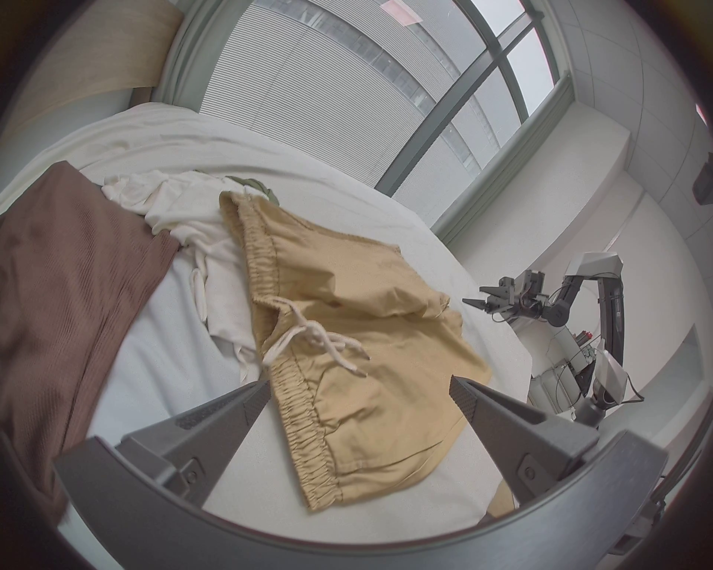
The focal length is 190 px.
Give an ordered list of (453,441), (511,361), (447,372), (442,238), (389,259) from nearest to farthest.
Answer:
(453,441) < (447,372) < (389,259) < (511,361) < (442,238)

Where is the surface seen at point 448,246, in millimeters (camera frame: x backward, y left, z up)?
(-1995, -1027, 422)

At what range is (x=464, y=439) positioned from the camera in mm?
215

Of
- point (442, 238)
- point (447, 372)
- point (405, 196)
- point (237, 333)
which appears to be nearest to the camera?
point (237, 333)

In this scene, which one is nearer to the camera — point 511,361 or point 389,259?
point 389,259

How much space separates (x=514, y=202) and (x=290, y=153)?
209.1 centimetres

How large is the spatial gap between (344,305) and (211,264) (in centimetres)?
14.6

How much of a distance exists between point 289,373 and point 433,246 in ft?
3.31

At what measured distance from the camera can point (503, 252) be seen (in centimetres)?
162.8

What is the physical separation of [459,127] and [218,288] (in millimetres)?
1819

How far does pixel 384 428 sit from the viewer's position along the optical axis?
170 mm

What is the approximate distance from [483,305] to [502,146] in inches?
77.37

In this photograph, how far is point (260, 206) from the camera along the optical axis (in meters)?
0.21

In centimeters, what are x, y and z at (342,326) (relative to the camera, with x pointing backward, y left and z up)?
(-23.1, 1.7, -5.1)

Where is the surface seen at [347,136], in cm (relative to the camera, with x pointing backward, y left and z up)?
(-105.4, 5.2, 95.8)

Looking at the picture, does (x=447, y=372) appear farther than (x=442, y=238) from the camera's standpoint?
No

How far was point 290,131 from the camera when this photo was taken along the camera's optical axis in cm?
89.6

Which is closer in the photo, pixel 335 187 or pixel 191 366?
pixel 191 366

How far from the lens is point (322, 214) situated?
448 mm

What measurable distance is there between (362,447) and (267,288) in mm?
168

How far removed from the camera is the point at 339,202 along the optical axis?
0.58 m

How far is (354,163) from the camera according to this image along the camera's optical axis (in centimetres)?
121.4

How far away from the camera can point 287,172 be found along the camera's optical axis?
0.50 metres
